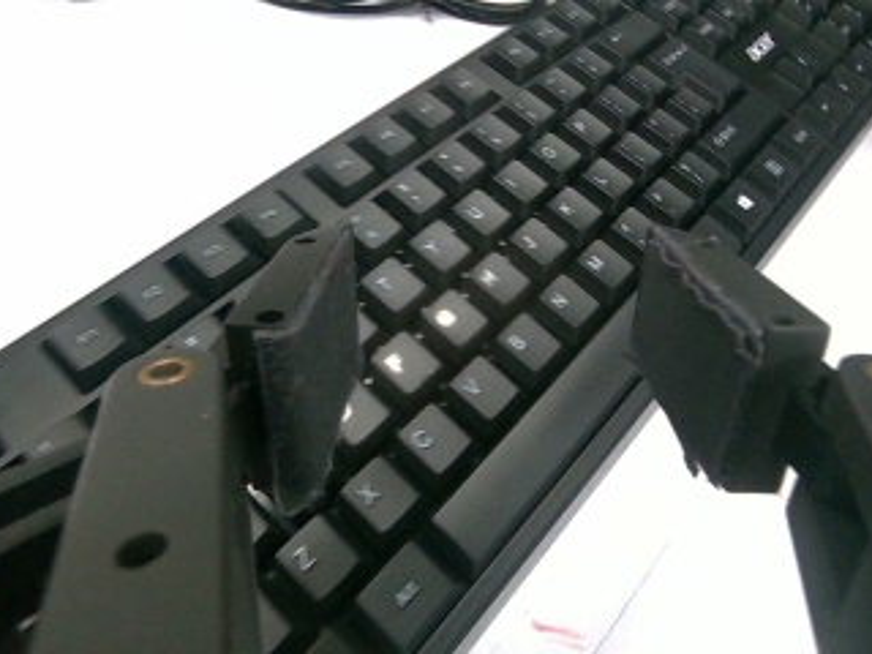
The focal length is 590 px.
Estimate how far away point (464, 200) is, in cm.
18.1
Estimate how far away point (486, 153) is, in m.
0.194
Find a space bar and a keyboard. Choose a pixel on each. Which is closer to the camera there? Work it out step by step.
Space bar: at (483, 510), depth ≈ 14.0 cm
Keyboard: at (671, 113), depth ≈ 21.8 cm
Compare the depths: 14.0 < 21.8
Answer: space bar
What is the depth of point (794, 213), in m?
0.209
